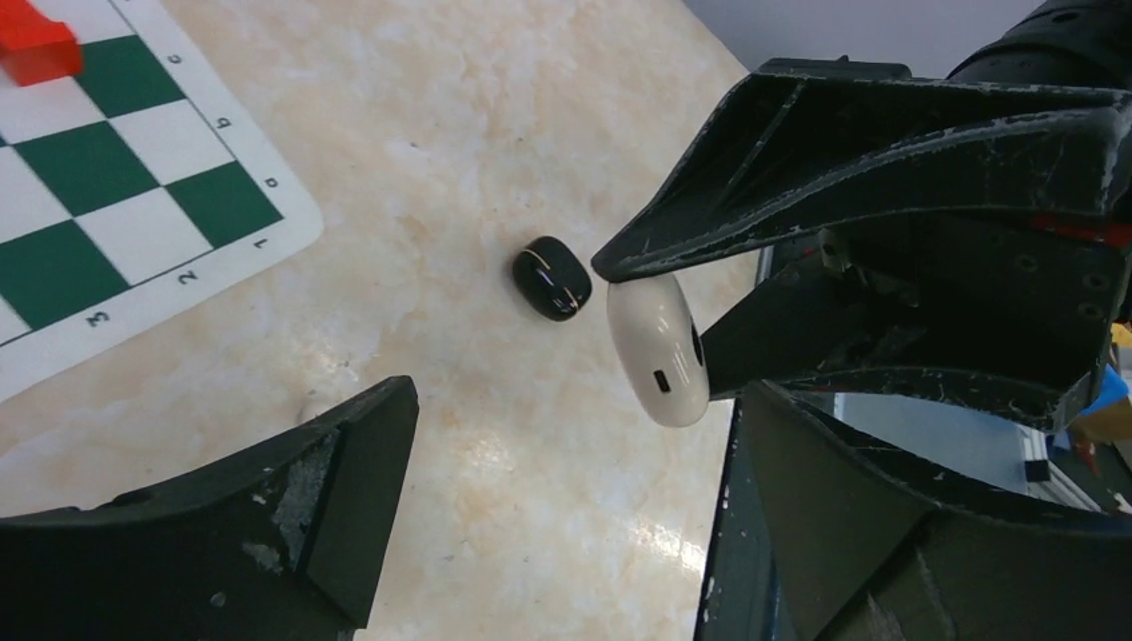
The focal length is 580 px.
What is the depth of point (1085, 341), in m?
0.151
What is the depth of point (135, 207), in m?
0.259
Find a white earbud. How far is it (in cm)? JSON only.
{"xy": [646, 306], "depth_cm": 16.3}
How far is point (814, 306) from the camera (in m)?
0.206
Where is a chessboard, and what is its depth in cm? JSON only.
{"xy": [159, 206], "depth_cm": 26.5}
